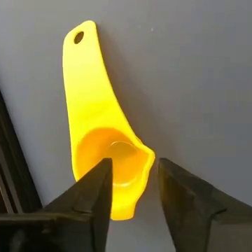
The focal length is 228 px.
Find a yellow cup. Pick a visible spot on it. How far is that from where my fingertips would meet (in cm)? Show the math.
Where the fingertips would meet: at (135, 167), depth ~ 11.0 cm
Yellow cup: at (98, 133), depth ~ 14.6 cm
Forward = object depth - fingertip depth = 14.6 - 11.0 = 3.6 cm
Right of the fingertips ~ -2.1 cm
Down from the fingertips ~ -1.6 cm
Distance = sqrt(forward**2 + right**2 + down**2) = sqrt(3.6**2 + (-2.1)**2 + (-1.6)**2) = 4.5 cm
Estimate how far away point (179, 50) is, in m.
0.139
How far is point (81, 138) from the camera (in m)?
0.148
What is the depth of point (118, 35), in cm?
15.8
